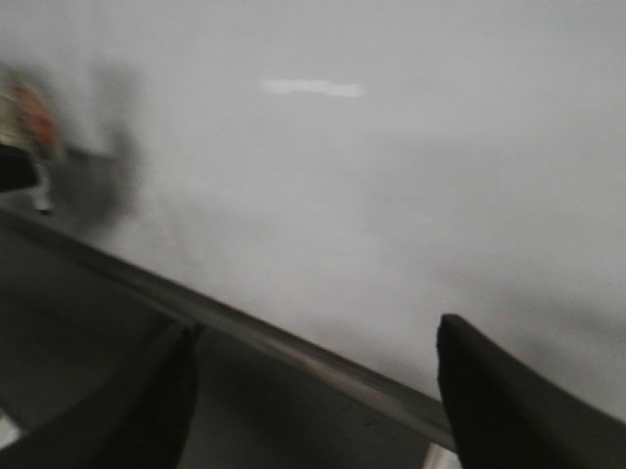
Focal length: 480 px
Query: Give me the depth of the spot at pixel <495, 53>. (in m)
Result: 0.153 m
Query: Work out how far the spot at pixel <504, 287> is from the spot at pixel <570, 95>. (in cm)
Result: 7.0 cm
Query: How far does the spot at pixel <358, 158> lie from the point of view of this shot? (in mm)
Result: 196 mm
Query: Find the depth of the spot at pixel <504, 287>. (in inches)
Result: 7.0 in
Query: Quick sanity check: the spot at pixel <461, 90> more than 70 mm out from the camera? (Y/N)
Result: Y
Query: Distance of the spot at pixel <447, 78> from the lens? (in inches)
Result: 6.5 in
